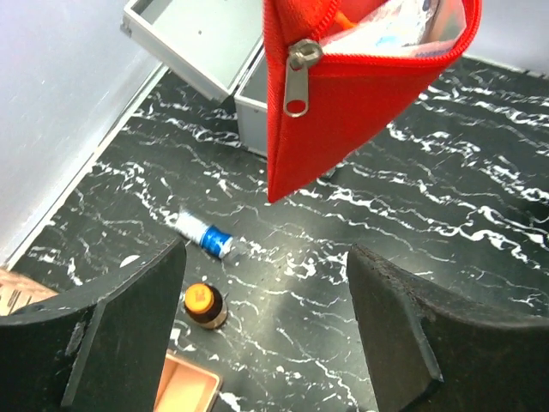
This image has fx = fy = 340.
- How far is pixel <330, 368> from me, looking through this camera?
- 16.4 inches
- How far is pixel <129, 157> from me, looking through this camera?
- 21.7 inches
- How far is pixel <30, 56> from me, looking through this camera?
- 16.7 inches
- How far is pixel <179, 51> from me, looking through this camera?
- 16.7 inches
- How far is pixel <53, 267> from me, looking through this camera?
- 18.5 inches
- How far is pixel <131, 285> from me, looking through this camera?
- 3.7 inches
